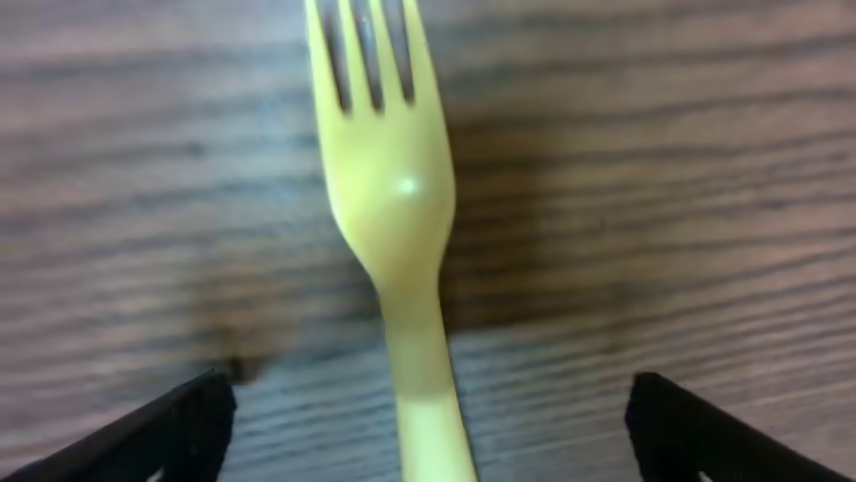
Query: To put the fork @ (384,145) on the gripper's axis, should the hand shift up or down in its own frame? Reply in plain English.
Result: In the gripper's frame, pointing straight at the fork @ (384,145) requires the gripper to move up.
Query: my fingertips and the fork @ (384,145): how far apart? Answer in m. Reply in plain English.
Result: The gap from the gripper tips to the fork @ (384,145) is around 0.055 m.
